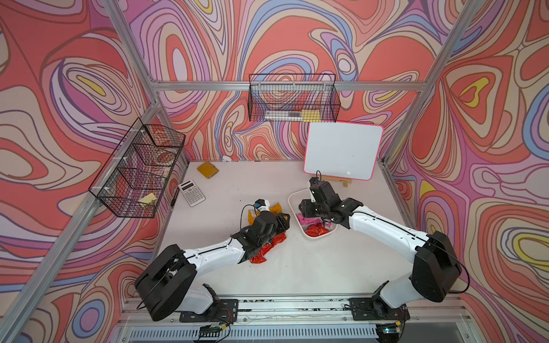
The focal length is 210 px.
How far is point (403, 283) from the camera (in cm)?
53.8
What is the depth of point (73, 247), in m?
0.54
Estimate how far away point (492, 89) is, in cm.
64.7
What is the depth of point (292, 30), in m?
0.78
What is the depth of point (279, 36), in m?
0.80
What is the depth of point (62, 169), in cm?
54.7
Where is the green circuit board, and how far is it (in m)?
(212, 330), 0.715 m
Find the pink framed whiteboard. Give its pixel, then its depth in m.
(342, 150), 1.027 m
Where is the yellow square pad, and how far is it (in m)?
(208, 170), 1.180 m
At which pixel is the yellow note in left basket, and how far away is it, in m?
(149, 198), 0.725 m
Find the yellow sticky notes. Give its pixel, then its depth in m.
(309, 115), 0.836 m
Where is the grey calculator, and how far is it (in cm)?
(190, 191), 106.9 cm
